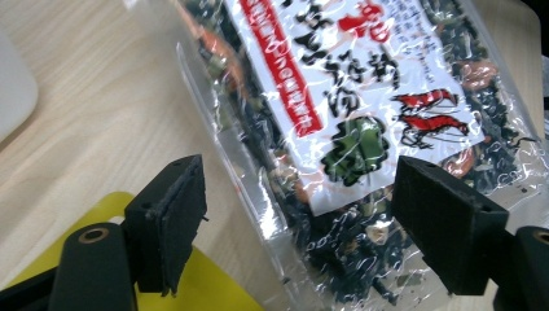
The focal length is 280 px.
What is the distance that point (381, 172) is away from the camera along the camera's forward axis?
0.127 metres

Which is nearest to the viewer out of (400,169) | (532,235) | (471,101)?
(532,235)

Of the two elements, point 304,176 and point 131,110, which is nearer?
point 304,176

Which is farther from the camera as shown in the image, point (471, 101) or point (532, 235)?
point (471, 101)

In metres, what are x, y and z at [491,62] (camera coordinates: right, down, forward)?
(0.118, -0.051, 0.152)

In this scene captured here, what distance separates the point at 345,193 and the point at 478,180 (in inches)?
2.97

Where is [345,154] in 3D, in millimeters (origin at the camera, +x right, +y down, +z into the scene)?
(31, 0, 125)

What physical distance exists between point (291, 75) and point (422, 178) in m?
0.071

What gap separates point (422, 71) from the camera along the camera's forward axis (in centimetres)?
14.0

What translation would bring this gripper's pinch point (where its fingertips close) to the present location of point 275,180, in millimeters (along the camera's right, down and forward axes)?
(-9, 4, 12)

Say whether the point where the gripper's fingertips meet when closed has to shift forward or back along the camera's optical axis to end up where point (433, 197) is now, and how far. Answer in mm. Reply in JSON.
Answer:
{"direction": "back", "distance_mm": 35}

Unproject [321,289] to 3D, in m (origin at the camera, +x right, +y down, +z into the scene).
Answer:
(0.021, 0.059, 0.123)

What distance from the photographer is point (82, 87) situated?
14.9cm

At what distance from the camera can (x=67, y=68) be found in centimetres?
15.2

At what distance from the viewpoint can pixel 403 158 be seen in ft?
0.301

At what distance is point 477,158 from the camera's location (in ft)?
0.462

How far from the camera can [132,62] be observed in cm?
16.1

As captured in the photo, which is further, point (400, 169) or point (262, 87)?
point (262, 87)

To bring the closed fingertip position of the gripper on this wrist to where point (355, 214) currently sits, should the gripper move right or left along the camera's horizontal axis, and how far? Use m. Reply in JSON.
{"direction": "right", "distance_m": 0.026}

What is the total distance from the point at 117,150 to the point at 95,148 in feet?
0.034

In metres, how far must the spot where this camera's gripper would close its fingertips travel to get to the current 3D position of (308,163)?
0.011

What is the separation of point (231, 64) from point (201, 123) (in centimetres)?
3.8

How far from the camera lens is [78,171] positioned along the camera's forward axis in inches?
5.11

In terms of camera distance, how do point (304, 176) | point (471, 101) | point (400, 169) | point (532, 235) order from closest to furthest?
point (532, 235) < point (400, 169) < point (304, 176) < point (471, 101)

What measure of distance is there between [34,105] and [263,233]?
0.123 meters

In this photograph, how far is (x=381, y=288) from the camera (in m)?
0.124

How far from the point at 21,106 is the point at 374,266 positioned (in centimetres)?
17.2
